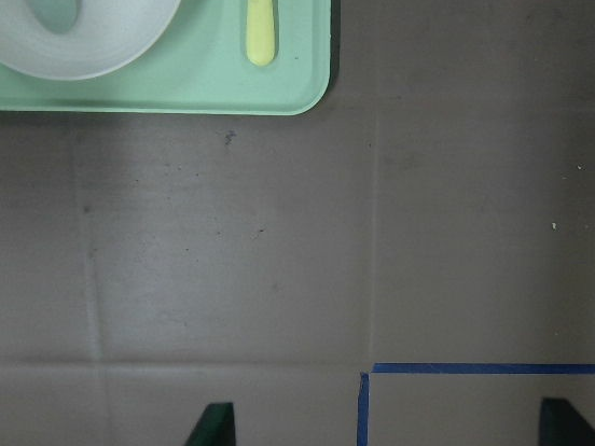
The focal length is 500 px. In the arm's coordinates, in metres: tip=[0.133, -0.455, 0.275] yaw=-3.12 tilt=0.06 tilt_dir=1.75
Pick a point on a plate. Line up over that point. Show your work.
Plate: at (127, 10)
Spot straight below the gripper: (360, 249)
Error right in the image ≈ -0.177 m
Error up in the image ≈ 0.197 m
Image right, in the arm's axes = (cos(yaw), sin(yaw)) = (cos(-3.12), sin(-3.12)) = (-1.000, -0.022)
Image up, in the arm's axes = (-sin(yaw), cos(yaw)) = (0.022, -1.000)
Move = error right × image right + error up × image up = -0.177 × (-1.000, -0.022) + 0.197 × (0.022, -1.000) = (0.181, -0.193) m
Goal = tip + move = (0.133, -0.455) + (0.181, -0.193) = (0.314, -0.648) m
Distance to move = √(0.181² + (-0.193)²) = 0.265 m
Lined up before the move (within 0.02 m)? 0.265 ≥ 0.02, so no
